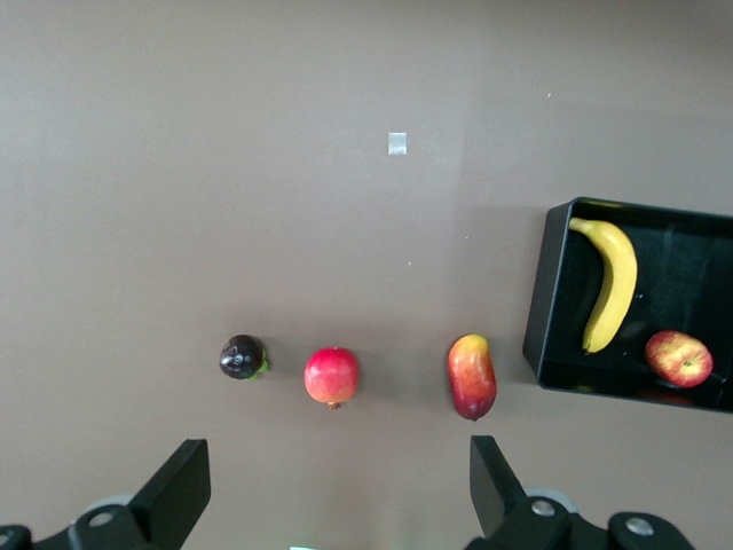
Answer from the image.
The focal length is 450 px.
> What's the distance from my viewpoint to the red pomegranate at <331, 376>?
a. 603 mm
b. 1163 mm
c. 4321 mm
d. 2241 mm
a
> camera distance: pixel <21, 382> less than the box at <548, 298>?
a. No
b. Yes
a
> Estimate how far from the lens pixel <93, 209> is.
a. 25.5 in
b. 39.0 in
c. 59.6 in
a
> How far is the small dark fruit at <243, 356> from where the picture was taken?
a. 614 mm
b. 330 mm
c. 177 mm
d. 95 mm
a
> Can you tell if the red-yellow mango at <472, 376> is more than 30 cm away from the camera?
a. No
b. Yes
b
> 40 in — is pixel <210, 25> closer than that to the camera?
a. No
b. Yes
b
